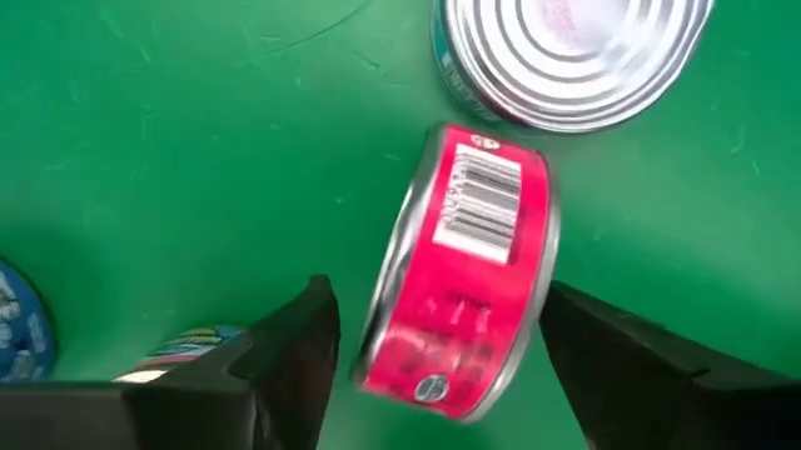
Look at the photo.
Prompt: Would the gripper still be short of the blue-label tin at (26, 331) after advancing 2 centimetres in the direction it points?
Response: yep

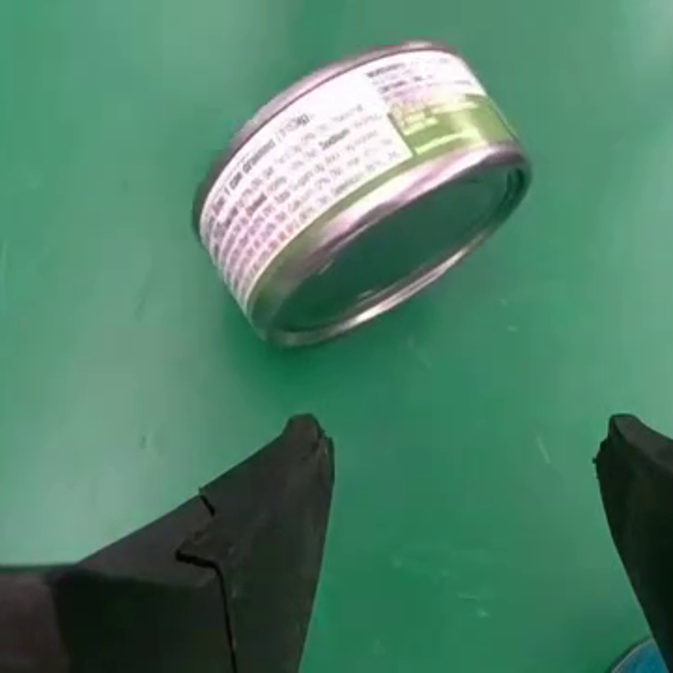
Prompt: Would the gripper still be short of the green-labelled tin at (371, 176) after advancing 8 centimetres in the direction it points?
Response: nope

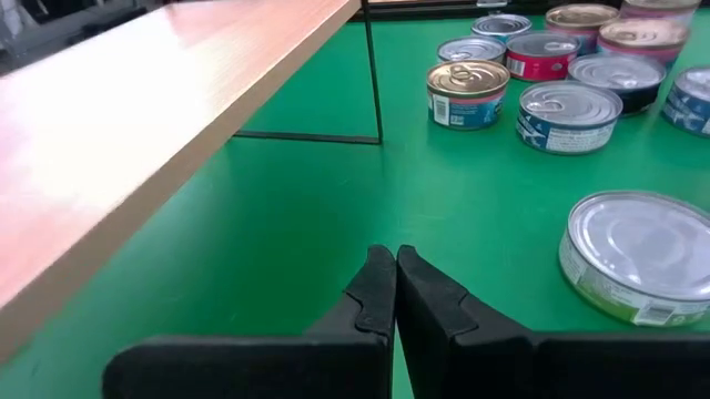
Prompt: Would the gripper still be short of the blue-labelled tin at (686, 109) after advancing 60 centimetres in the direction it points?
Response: nope

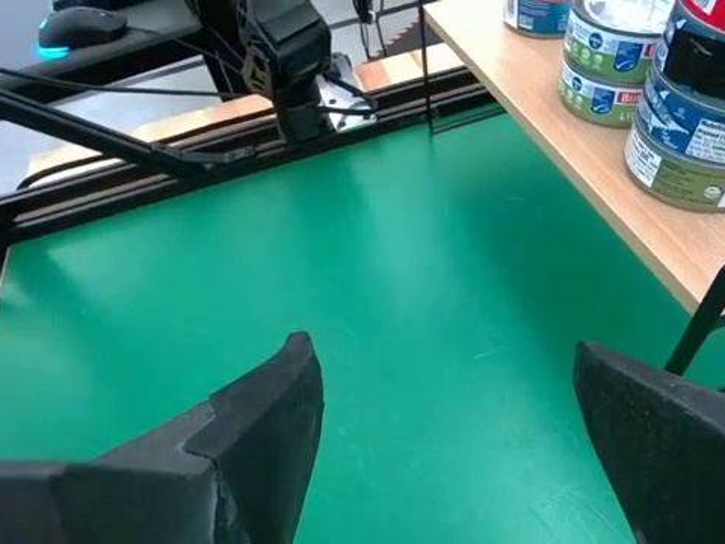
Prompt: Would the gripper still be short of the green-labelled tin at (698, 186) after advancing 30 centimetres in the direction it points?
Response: nope

